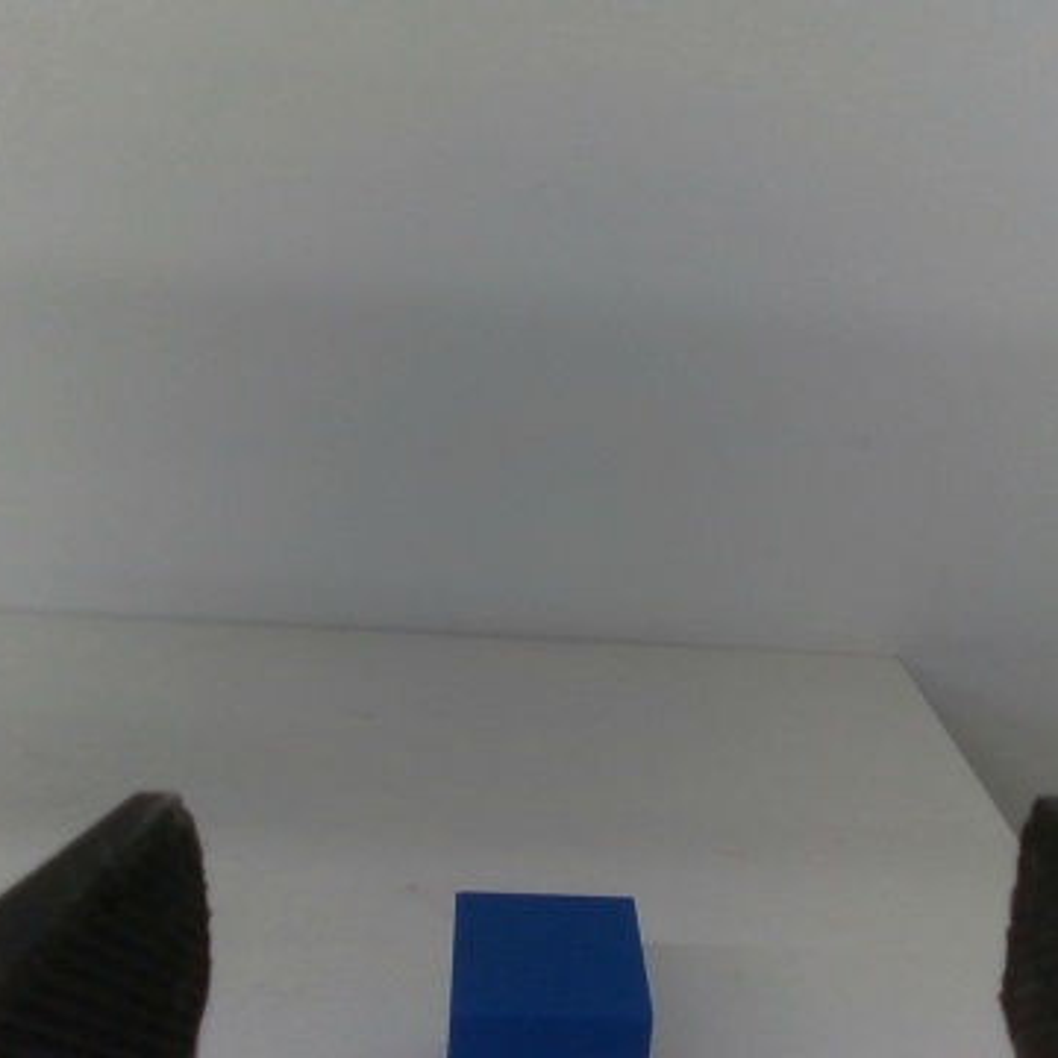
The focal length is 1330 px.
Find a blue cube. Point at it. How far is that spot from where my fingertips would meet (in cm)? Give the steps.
Where the fingertips would meet: at (619, 881), depth ≈ 11.9 cm
Blue cube: at (551, 994), depth ≈ 33.3 cm
Ahead = object depth - fingertip depth = 33.3 - 11.9 = 21.4 cm
Right of the fingertips ≈ -0.5 cm
Down from the fingertips ≈ 8.5 cm
Distance = √(ahead² + right² + down²) = √(21.4² + (-0.5)² + 8.5²) = 23.0 cm
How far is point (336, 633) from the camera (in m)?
0.665
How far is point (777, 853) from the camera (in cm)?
49.4
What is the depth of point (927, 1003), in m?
0.415
